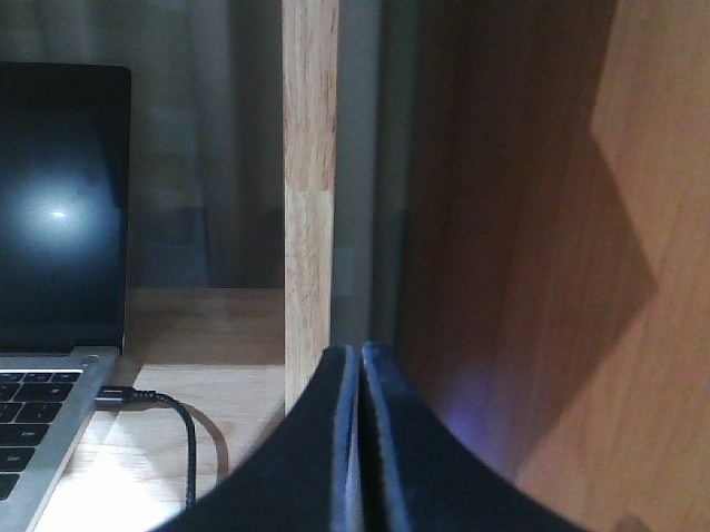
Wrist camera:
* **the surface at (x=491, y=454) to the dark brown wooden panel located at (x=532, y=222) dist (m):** 0.168
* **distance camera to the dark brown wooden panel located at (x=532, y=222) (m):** 0.390
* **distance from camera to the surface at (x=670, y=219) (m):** 0.277
